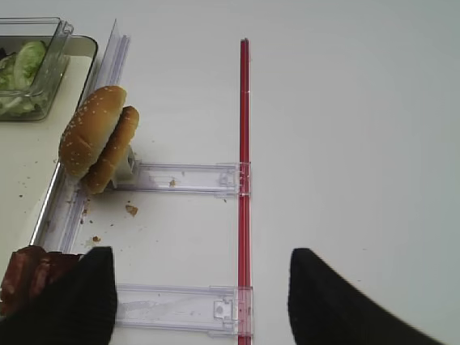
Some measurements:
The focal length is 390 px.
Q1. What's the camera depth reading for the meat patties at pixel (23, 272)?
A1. about 296 mm

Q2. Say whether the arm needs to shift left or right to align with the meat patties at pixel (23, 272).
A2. left

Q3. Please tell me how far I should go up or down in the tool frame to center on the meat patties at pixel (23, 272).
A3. down 106 mm

